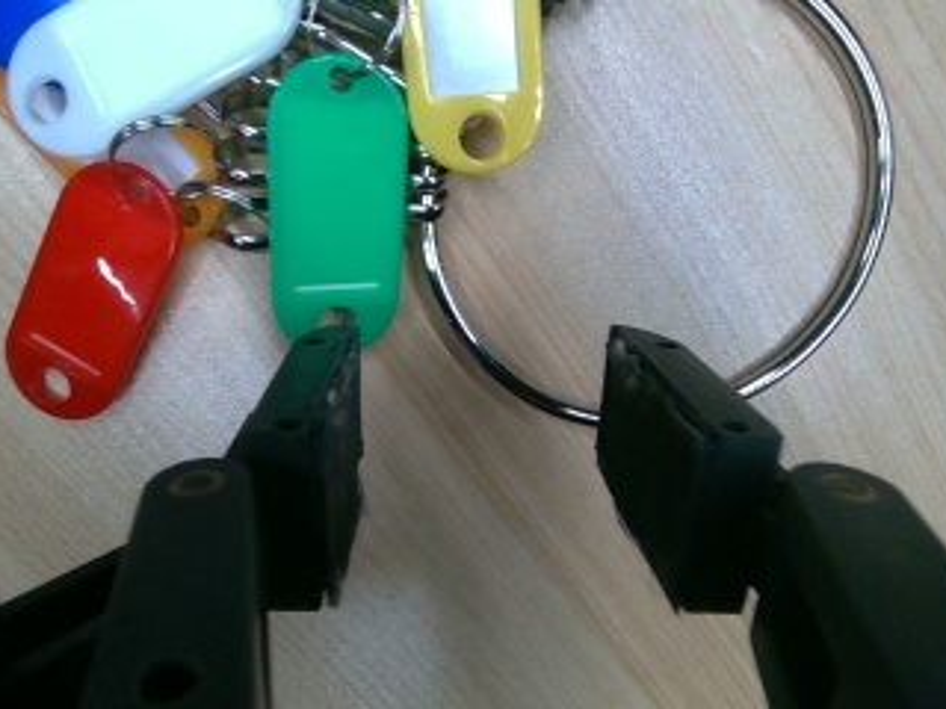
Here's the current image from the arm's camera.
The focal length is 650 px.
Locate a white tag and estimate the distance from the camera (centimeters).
(x=152, y=60), 9.4 cm
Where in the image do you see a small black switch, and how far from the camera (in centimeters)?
I can't spot any small black switch.
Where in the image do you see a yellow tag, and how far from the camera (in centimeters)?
(x=477, y=72), 9.9 cm
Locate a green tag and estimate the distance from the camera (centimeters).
(x=341, y=199), 10.2 cm
